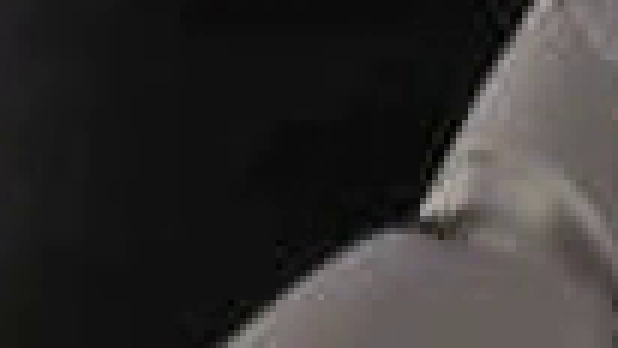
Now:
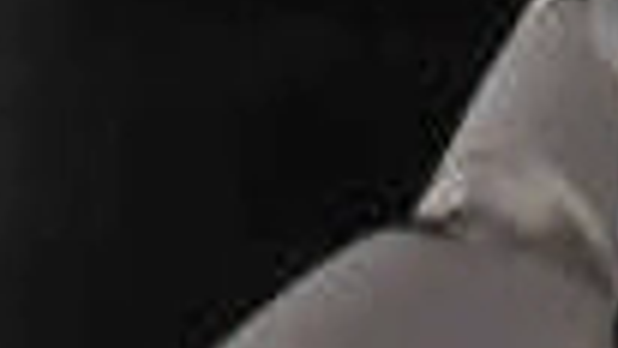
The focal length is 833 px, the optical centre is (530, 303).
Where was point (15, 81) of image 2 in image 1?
[47, 83]
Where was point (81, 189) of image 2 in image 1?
[111, 196]
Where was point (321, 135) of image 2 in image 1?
[352, 157]
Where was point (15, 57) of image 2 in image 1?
[48, 59]
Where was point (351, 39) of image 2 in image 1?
[384, 63]
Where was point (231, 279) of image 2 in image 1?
[259, 295]
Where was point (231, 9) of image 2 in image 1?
[265, 26]
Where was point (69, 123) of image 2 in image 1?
[101, 129]
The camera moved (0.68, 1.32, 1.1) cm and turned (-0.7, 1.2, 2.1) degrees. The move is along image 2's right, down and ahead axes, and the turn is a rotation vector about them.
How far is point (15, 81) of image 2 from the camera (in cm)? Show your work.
Match in image 1: (47, 83)
Lens distortion: too large to triangulate
Depth by eye ≈ 104.7 cm
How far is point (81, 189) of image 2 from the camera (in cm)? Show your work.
Match in image 1: (111, 196)
Lens distortion: too large to triangulate
Depth by eye ≈ 92.9 cm
